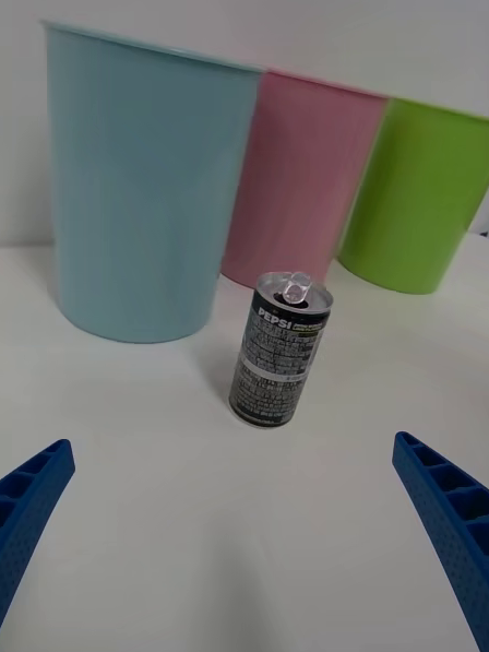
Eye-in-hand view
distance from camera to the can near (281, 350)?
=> 0.280 meters.
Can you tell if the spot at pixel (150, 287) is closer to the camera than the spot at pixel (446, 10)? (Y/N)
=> Y.
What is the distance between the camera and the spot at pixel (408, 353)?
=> 0.455 meters.
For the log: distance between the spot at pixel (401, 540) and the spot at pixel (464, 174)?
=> 0.422 meters.
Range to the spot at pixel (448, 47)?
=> 0.601 meters.
